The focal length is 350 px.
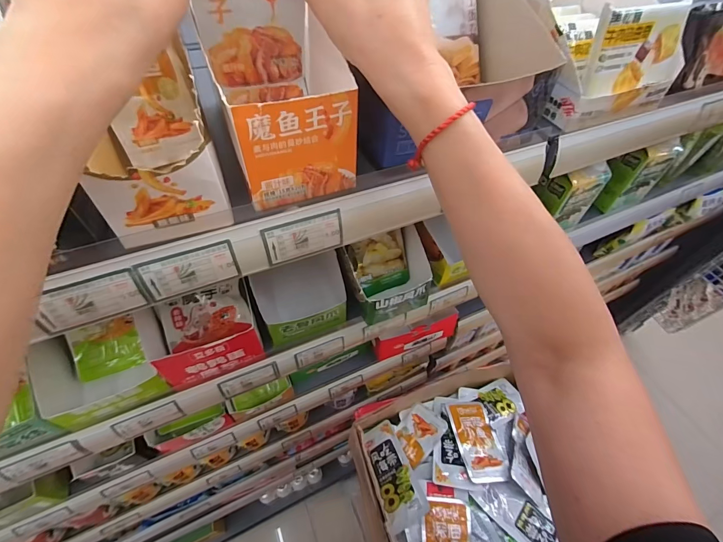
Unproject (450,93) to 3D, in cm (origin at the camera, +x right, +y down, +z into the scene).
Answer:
(5.0, -10.0, 19.4)

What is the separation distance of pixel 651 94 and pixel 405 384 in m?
0.66

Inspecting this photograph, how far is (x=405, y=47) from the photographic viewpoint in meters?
0.18

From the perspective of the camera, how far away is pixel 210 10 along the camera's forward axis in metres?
0.24

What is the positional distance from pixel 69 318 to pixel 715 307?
1809mm

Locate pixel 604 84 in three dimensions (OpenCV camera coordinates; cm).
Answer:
(22.8, -17.5, 32.6)

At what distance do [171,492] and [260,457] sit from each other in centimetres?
16.3

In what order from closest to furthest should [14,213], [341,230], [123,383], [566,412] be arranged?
[14,213] < [566,412] < [341,230] < [123,383]

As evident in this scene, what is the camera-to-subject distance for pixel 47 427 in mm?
324

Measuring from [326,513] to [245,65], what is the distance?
1.40 meters

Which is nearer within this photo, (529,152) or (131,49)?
(131,49)

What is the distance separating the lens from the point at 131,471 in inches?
18.83

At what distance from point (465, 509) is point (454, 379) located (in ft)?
0.67

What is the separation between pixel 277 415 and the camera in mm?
556

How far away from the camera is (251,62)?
28.3 centimetres

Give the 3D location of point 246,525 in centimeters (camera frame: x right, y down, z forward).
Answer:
(-36.7, 81.1, 110.4)

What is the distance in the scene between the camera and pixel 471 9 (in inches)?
13.10

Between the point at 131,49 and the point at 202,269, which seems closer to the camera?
the point at 131,49

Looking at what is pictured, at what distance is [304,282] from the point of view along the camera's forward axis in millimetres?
459

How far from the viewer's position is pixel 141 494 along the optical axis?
594mm

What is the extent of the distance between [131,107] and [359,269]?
0.840ft

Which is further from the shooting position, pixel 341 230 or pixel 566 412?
pixel 341 230

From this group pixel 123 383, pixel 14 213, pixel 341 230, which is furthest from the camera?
pixel 123 383
